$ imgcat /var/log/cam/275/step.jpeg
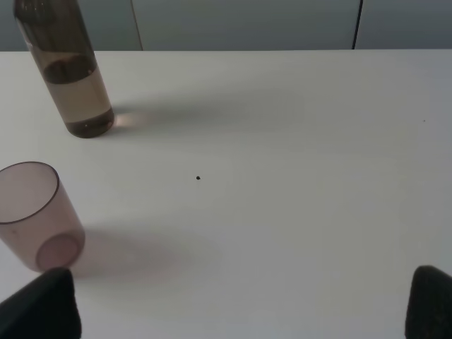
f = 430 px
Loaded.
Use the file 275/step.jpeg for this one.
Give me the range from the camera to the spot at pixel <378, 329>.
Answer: I'd say 36.9 cm.
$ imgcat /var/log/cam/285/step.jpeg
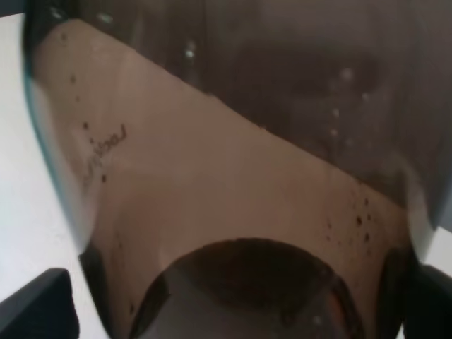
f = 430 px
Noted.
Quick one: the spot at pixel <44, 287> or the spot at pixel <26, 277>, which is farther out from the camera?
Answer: I'd go with the spot at pixel <26, 277>.
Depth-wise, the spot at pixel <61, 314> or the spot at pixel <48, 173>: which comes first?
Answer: Closer: the spot at pixel <61, 314>
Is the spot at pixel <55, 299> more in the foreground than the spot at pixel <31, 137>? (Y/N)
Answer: Y.
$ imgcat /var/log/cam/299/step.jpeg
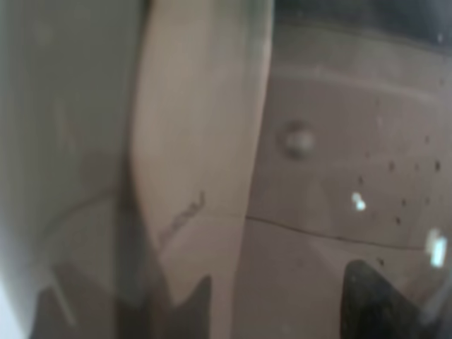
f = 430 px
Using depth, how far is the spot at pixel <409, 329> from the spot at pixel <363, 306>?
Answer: 1.7 cm or so.
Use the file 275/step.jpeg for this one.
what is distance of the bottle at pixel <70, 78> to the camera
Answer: It's 49.4 cm away.
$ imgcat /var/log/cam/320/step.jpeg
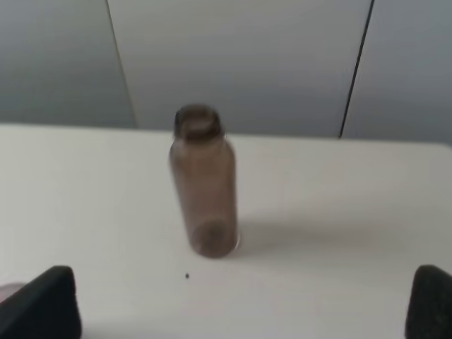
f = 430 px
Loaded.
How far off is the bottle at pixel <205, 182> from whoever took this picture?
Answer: 40.5 cm, roughly.
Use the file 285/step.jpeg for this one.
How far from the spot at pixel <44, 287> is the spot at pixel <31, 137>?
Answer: That's roughly 22.3 cm.
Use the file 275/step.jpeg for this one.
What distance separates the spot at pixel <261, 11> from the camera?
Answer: 75.4 cm from the camera.
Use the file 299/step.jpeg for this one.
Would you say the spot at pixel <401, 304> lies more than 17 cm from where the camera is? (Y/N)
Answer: N.
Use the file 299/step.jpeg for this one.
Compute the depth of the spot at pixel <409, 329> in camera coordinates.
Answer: 8.4 cm or so.
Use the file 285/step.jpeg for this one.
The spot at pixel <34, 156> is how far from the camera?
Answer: Depth: 29.0 cm.
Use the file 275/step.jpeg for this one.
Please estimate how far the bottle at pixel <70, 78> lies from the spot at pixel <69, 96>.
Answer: About 2.5 cm, straight-line.
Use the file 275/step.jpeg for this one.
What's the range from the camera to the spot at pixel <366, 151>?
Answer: 52.0 cm, roughly.
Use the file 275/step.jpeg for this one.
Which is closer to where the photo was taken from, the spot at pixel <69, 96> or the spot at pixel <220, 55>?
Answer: Closer: the spot at pixel <69, 96>
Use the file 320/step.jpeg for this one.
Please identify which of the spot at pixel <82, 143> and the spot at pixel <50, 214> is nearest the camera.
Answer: It looks like the spot at pixel <50, 214> is nearer.
